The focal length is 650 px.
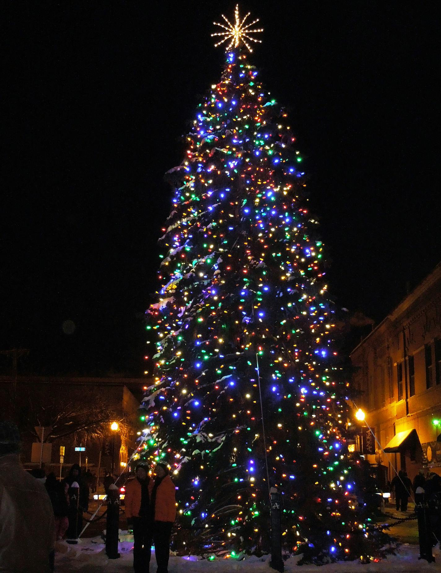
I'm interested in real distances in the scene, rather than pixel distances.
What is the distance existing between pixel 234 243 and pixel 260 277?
3.28 feet

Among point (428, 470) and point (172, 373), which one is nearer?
point (172, 373)

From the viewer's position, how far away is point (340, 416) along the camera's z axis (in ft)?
41.7

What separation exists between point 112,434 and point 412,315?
2388 centimetres

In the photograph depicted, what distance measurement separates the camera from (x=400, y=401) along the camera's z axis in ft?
113

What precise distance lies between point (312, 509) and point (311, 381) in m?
2.31

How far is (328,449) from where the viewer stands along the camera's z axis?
38.4 feet

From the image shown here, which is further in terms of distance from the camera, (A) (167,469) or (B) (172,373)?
(B) (172,373)

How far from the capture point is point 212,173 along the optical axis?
13.5 meters

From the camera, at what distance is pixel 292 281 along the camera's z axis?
12477 millimetres

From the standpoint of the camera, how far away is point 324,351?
493 inches

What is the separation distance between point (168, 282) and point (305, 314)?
310 cm

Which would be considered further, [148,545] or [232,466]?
[232,466]

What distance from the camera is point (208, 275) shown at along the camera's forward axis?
12.8m

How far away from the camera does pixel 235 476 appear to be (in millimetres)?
11695

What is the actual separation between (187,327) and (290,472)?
3.35 m

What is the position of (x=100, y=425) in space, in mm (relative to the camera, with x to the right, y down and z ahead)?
(-8556, 9889, 46062)

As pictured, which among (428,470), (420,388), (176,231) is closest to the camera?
(176,231)

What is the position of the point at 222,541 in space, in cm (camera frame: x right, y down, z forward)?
(3, 455, 1159)

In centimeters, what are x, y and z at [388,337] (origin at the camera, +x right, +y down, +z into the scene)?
(975, 292, 3753)

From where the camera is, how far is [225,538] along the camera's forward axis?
11750 millimetres

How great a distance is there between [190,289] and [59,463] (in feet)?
126

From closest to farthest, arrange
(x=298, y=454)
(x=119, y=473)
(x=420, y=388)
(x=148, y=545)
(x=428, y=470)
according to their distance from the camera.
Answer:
(x=148, y=545), (x=298, y=454), (x=428, y=470), (x=420, y=388), (x=119, y=473)
